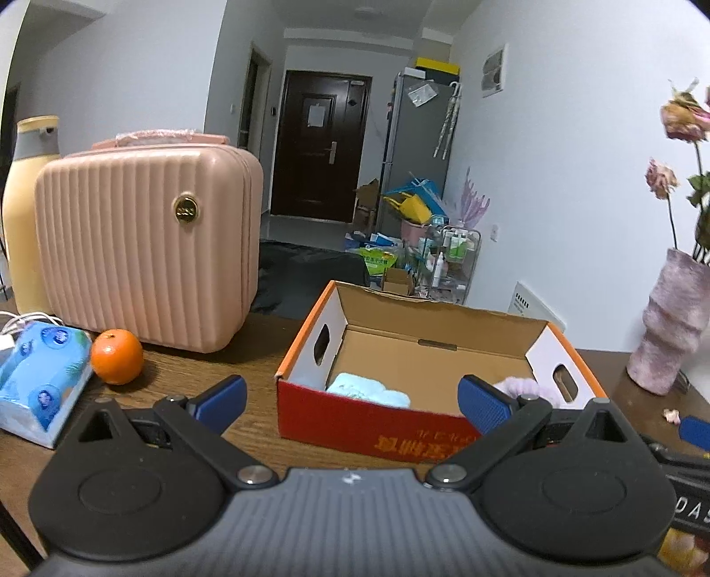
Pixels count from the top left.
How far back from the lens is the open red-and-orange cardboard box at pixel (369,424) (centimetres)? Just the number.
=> 25.4
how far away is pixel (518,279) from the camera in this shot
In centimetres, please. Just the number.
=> 138.9
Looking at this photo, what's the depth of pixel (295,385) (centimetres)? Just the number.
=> 24.9
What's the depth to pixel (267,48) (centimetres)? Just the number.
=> 289.4
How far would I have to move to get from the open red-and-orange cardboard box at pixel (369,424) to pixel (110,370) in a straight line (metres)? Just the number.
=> 0.265
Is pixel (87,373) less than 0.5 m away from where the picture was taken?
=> Yep
